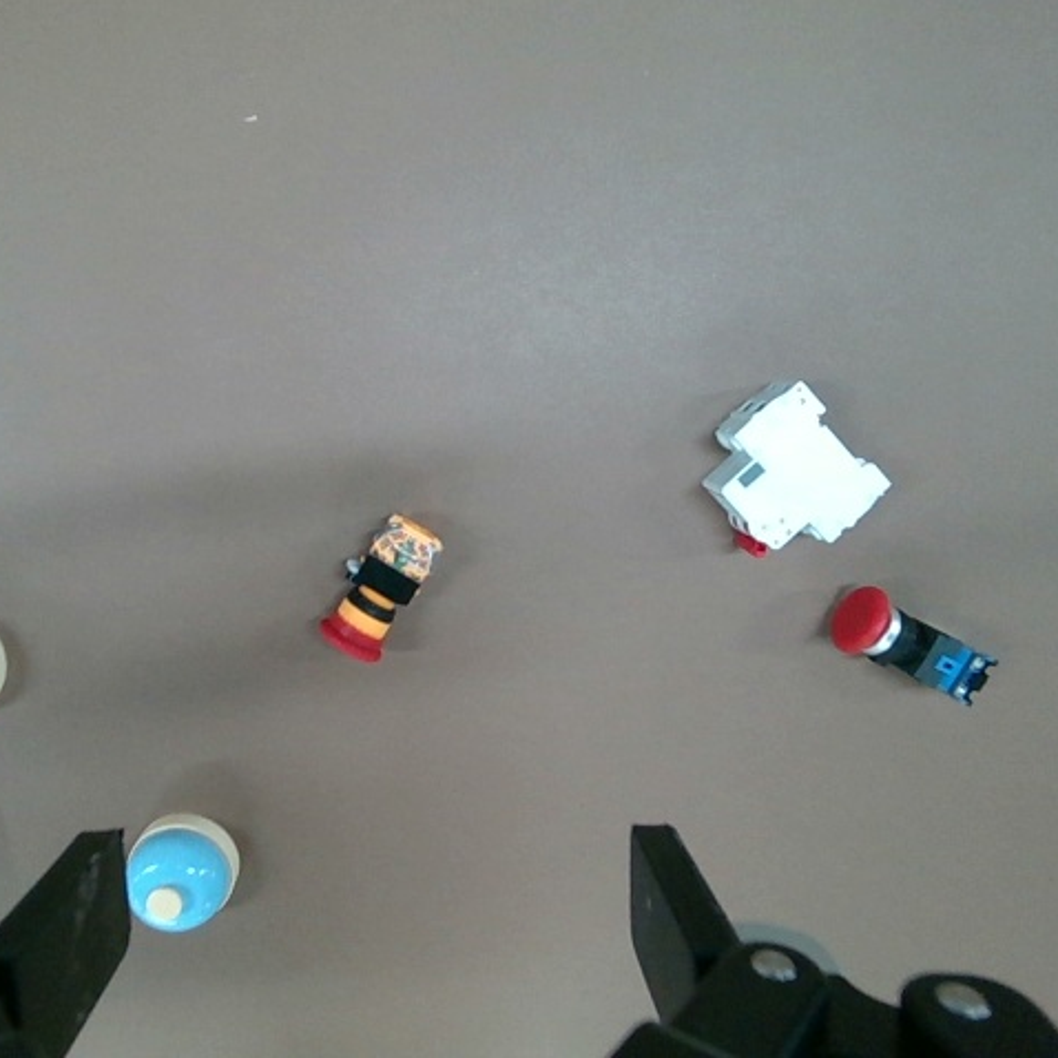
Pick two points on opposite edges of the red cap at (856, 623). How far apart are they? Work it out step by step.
Real size ≈ 3.8 cm
Edge pixels: (835, 645), (887, 593)
Apparent size = √((887 - 835)² + (645 - 593)²) = 74 px
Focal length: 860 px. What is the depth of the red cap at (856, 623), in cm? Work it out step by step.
Distance = focal length × real size / apparent size = 860 × 3.8 / 74 = 44.2 cm
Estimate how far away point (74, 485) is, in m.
0.474
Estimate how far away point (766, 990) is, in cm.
9.9
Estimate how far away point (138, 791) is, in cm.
50.4
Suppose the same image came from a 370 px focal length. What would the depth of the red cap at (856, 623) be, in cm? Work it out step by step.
Distance = focal length × real size / apparent size = 370 × 3.8 / 74 = 19.0 cm
